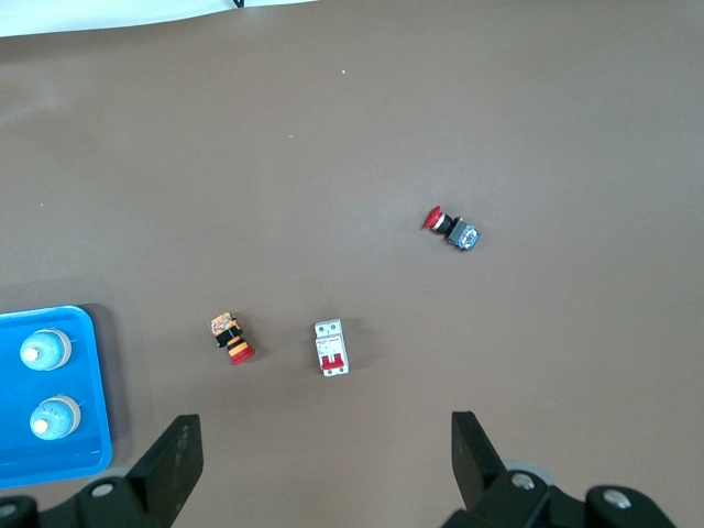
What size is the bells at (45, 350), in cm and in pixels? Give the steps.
Real span: about 6.1 cm
Opposite edges: (45, 329), (45, 370)
Span in pixels = 370 - 329 = 41 px
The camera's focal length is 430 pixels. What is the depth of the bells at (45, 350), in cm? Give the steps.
Distance = focal length * real span / span in pixels = 430 * 6.1 / 41 = 64.0 cm
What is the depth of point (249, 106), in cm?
65.3
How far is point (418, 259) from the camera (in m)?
0.654
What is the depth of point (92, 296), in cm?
66.3
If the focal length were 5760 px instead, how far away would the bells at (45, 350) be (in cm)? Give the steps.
Distance = focal length * real span / span in pixels = 5760 * 6.1 / 41 = 857.0 cm
